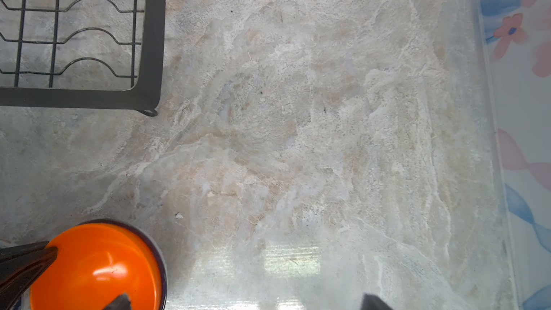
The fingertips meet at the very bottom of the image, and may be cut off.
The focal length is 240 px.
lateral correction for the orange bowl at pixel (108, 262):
left
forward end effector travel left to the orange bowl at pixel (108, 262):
0.11 metres
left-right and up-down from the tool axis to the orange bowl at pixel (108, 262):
left 0.13 metres, down 0.09 metres
